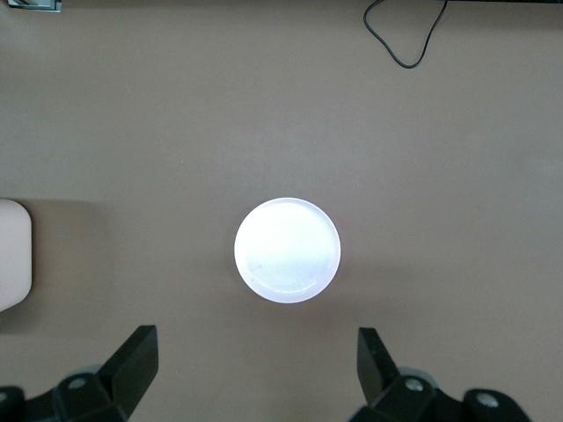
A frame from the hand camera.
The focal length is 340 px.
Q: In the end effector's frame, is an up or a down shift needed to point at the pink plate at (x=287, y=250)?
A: down
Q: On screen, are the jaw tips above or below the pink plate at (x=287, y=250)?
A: below
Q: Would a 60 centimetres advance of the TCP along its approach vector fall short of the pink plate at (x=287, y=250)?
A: no
